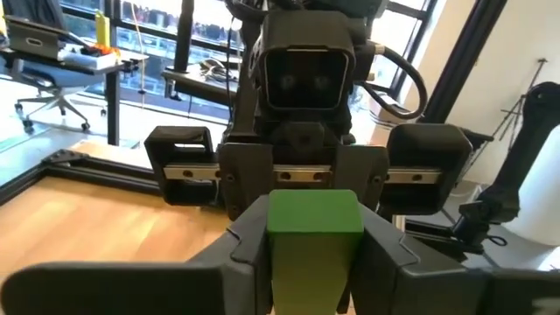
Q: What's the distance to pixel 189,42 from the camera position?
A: roughly 40.4 inches
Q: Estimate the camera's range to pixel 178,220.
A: roughly 21.7 inches
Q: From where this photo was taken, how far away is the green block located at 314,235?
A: roughly 3.0 inches
